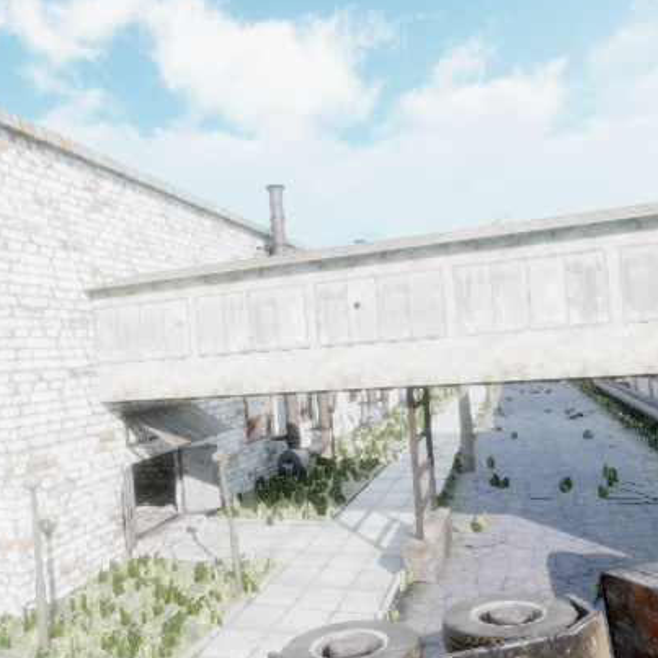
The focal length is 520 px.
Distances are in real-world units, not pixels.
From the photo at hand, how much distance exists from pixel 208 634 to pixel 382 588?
12.7ft

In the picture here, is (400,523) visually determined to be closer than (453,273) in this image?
No

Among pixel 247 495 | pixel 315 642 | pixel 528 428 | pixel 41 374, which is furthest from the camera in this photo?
pixel 528 428

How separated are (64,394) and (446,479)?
13054 millimetres

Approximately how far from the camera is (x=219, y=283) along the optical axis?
515 inches

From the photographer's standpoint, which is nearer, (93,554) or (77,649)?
(77,649)

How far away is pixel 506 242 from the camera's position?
1079 cm

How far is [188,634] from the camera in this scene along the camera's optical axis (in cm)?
1025

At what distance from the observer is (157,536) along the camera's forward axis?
15.2 m

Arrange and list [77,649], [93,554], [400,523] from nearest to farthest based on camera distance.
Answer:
[77,649], [93,554], [400,523]

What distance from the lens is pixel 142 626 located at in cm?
1074

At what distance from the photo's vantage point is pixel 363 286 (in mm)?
15465

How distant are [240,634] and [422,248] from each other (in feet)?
28.5

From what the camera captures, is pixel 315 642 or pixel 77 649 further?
pixel 77 649

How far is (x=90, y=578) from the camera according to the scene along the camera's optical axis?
13.4 meters

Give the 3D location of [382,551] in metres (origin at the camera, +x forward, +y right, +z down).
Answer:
(13.63, 1.45, 5.93)

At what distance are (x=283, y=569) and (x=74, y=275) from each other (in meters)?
9.29

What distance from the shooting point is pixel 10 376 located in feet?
39.2

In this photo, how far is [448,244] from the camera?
11198mm

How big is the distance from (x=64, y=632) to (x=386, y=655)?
30.7ft

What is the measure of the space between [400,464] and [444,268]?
1459 cm

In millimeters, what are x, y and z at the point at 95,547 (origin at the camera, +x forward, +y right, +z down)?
(13639, -6070, 5728)

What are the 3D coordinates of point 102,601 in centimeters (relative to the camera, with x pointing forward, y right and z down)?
(1156, -502, 607)
